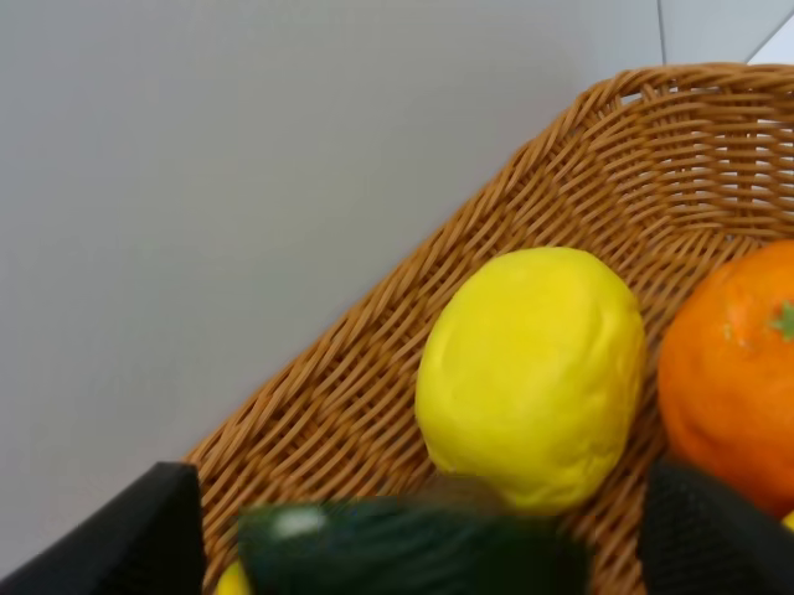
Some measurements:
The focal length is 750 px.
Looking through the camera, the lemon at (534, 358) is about 19.4 centimeters away.
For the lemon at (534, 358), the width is 6.0 centimeters.
